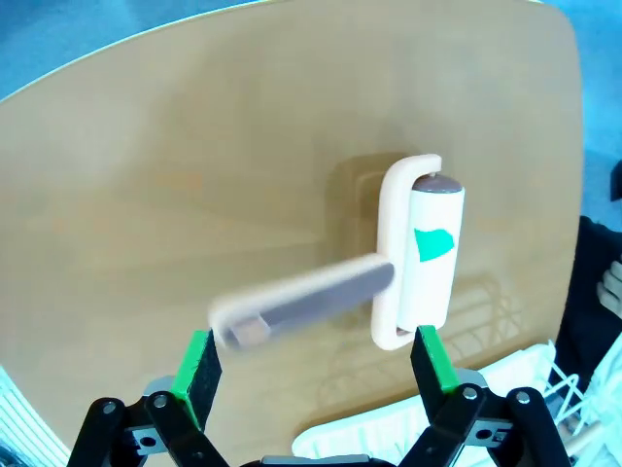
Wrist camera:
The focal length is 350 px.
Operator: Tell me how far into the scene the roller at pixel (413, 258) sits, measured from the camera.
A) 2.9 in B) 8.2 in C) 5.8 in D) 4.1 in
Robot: B
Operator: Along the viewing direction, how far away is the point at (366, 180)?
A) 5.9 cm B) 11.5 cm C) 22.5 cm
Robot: C
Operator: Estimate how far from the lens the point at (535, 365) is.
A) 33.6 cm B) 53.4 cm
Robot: A
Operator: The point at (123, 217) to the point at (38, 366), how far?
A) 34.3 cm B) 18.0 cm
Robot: B
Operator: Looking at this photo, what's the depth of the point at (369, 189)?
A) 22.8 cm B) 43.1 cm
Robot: A
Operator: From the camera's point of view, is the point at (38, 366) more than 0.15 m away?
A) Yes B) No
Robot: A
